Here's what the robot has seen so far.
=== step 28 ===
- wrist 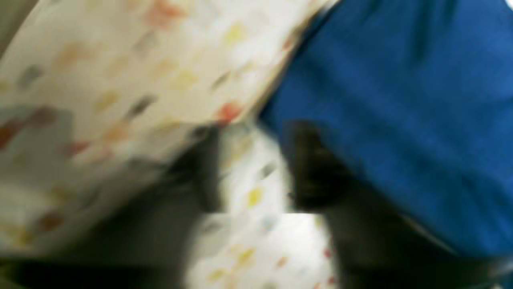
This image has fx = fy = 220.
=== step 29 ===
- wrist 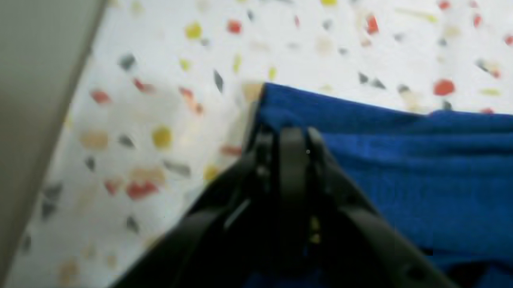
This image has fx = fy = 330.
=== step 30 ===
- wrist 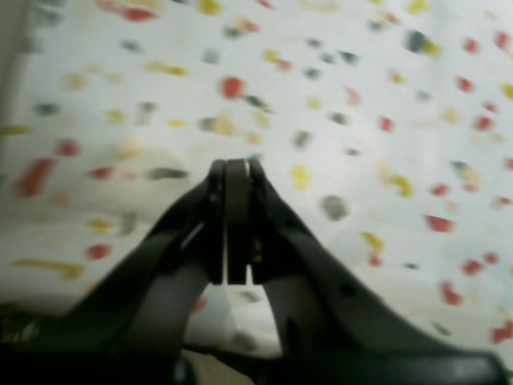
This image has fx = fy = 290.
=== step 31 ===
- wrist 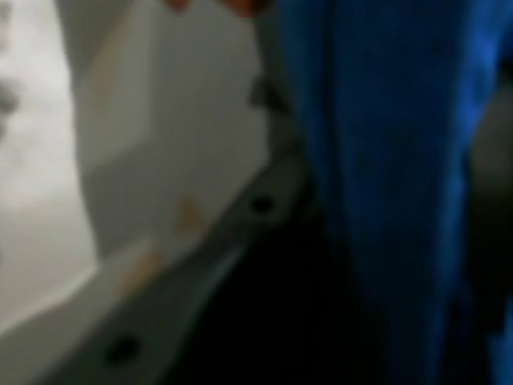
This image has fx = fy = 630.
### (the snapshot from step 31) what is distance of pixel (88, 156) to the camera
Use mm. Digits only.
105

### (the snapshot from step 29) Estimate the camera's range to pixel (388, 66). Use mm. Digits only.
206

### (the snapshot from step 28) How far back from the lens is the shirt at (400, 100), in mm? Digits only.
185

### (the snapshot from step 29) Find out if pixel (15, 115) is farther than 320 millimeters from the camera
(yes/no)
No.

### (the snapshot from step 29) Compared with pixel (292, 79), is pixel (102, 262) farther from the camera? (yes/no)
No.

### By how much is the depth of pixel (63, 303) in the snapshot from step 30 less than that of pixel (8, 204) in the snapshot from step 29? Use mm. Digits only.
70

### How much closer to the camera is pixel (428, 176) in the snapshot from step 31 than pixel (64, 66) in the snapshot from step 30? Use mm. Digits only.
64

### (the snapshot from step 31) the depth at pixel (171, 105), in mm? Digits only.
110

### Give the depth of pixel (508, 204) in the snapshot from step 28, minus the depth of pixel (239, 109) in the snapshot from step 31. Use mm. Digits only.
111

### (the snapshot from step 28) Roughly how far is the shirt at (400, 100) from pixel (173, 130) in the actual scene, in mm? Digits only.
184

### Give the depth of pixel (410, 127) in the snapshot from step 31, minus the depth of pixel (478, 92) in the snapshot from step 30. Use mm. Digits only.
-102

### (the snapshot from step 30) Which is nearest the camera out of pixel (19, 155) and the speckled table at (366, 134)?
pixel (19, 155)

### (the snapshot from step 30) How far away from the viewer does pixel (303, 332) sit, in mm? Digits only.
72

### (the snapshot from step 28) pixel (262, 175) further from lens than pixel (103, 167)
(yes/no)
Yes.

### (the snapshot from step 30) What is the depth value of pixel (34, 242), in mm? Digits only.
129

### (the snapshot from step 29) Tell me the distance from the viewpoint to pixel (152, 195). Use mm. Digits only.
186

